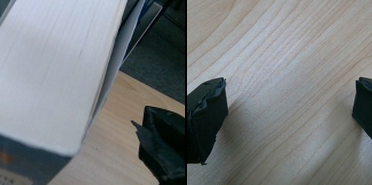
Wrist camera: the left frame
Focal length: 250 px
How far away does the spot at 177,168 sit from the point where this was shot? Estimated at 0.079m.
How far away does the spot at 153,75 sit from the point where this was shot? Estimated at 1.337m.
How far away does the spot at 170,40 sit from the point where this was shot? Estimated at 1.503m.
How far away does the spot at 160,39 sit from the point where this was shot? Estimated at 1.480m.
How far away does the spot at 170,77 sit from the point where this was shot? Estimated at 1.366m.
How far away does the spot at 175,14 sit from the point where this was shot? Estimated at 1.616m.
